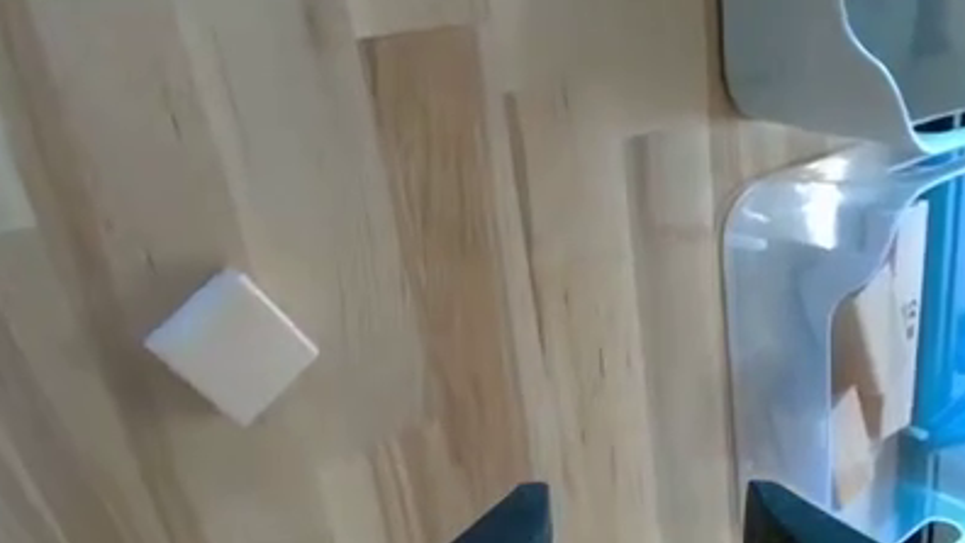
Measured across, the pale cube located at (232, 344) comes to 3 cm.
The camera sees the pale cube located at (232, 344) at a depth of 21 cm.
